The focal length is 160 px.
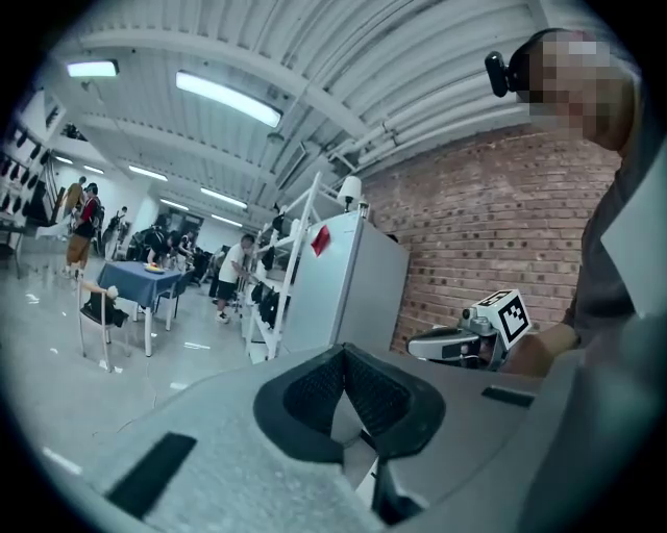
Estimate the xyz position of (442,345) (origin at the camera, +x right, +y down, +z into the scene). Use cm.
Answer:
(14.8, 11.2, 18.5)

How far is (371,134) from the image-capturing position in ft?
3.785

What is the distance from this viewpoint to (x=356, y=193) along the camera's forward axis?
0.964 m

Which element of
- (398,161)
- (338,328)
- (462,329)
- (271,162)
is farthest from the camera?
(271,162)

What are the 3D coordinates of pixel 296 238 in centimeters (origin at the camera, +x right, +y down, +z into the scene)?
(-29.8, -20.1, 111.8)

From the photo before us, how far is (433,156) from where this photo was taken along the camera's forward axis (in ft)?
3.599

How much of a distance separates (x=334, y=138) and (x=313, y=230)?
1.539 meters

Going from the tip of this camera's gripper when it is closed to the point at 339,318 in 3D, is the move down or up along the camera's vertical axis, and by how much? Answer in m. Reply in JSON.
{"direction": "down", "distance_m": 0.178}

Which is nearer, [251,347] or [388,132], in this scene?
[388,132]

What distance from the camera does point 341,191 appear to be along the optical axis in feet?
3.220

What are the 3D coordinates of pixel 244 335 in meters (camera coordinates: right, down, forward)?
(-1.224, 0.916, 1.801)

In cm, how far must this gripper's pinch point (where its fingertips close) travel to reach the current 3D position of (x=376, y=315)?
79.8

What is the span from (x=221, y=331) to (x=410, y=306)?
2.537 meters

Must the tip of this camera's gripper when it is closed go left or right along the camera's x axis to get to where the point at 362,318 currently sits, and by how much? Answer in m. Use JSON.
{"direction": "right", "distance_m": 0.118}

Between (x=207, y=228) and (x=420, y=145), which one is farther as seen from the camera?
(x=207, y=228)

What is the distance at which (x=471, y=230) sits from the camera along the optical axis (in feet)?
2.582

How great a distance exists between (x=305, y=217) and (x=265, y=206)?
12.775ft

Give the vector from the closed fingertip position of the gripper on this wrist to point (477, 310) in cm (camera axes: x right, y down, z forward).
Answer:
(22.5, 2.1, 9.6)

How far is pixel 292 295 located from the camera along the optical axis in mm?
1055

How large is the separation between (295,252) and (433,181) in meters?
1.216

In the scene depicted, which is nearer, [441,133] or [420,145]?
[441,133]

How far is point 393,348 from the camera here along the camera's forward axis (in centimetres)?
100.5

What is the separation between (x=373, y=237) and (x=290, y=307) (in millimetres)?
711

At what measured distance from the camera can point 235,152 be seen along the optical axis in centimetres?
210.9

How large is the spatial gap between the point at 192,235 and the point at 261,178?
3.357 m

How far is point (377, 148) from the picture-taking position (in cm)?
129.6

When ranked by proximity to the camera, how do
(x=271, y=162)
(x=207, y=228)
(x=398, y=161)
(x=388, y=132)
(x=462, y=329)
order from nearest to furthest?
(x=462, y=329) → (x=388, y=132) → (x=398, y=161) → (x=271, y=162) → (x=207, y=228)
